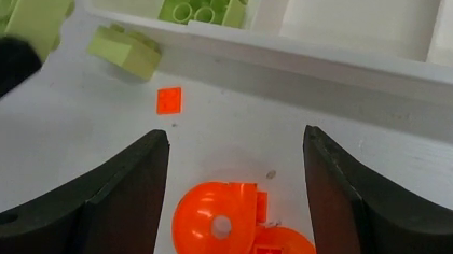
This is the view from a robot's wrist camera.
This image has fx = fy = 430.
Looking at the gripper, you'd find the lime green brick at (26, 6) off to the left in this shot.
To reach the lime green brick at (26, 6), the small orange square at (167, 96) would have to move horizontally in the image, toward the left.
Pushing the lime green brick at (26, 6) to the small orange square moves it, in depth from the camera, farther
